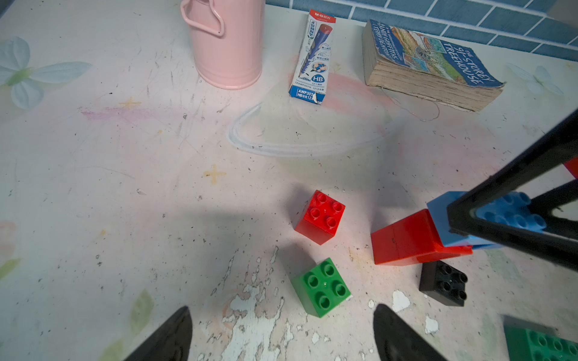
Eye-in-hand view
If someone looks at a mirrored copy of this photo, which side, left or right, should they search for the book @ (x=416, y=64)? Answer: left
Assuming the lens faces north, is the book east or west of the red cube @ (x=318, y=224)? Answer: east
